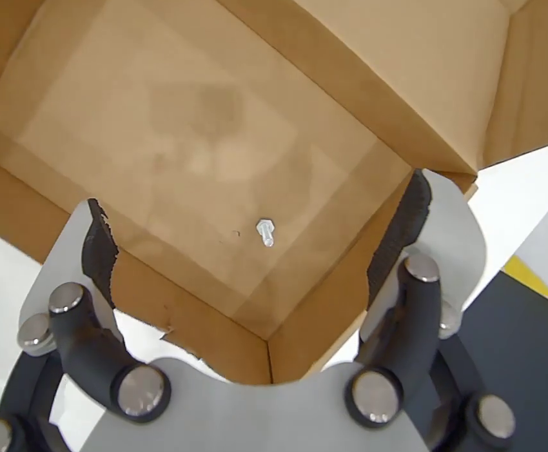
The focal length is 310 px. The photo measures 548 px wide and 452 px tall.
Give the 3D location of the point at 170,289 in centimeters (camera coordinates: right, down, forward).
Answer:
(-8.7, 5.2, 25.9)

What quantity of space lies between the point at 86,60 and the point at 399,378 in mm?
264

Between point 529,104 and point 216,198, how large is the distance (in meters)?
0.236

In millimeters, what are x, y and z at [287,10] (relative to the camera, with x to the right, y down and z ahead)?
(7, -125, 165)

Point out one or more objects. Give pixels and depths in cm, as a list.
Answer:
- small silver bolt (265, 232): 25.8 cm

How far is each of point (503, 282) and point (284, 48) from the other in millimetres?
984

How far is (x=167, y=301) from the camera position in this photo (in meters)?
0.245

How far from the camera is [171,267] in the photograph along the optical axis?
0.867 feet

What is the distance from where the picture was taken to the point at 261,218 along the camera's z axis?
0.850 ft

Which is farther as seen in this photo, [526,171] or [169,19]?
[526,171]

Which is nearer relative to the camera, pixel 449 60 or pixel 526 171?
pixel 449 60

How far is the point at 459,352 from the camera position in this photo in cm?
8.8

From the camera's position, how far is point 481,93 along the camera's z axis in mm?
212

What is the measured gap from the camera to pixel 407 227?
0.097 metres

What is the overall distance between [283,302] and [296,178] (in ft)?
0.363

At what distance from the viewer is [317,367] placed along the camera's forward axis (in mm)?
231

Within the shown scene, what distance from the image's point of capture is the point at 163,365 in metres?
0.065

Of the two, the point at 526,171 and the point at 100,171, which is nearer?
the point at 100,171
